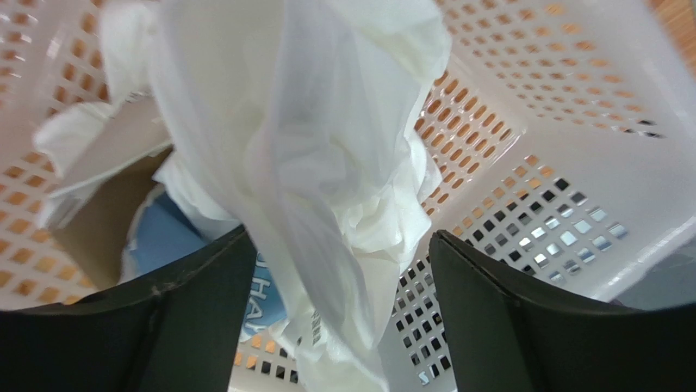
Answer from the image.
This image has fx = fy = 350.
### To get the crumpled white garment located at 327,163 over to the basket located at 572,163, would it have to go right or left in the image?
right

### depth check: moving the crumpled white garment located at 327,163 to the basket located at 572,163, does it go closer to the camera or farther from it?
farther

